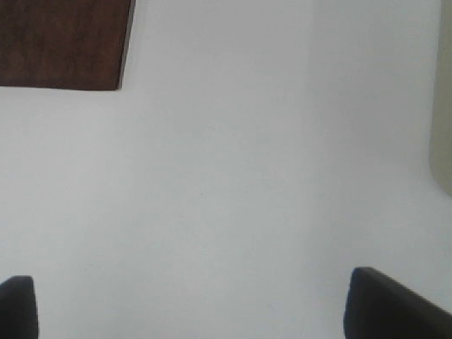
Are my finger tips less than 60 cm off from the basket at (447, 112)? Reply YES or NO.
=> YES
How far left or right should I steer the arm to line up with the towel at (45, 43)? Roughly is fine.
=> left: 13 cm
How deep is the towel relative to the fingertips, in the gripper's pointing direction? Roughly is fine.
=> 32 cm
